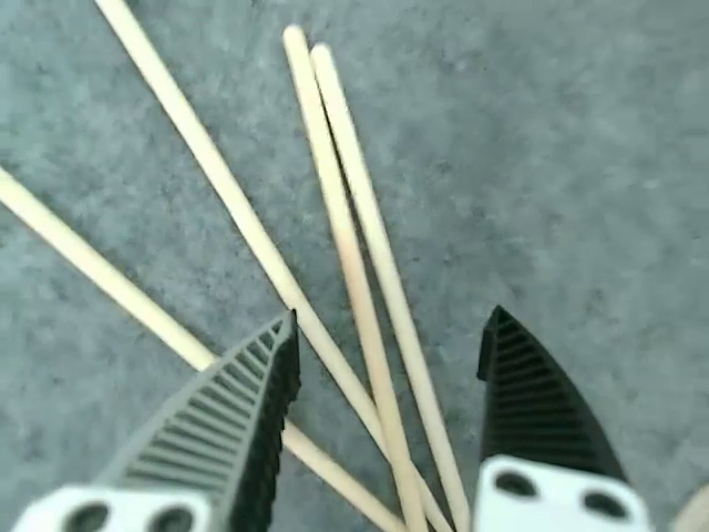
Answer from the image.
For the spot at 332,54 versus the spot at 640,166, closer to the camera is the spot at 332,54.
The distance from the camera to the spot at 296,425 comes out to 14 centimeters.
For the spot at 217,82 versus the spot at 641,444, the deeper object is the spot at 641,444.
The depth of the spot at 664,54 is 16 centimeters.
The distance from the spot at 641,444 to the spot at 217,82 is 18 centimeters.
Looking through the camera, the spot at 294,63 is about 13 centimeters away.
The distance of the spot at 664,54 from the spot at 294,63 is about 12 centimeters.
The direct distance between the spot at 640,166 and the spot at 332,54 works out to 11 centimeters.
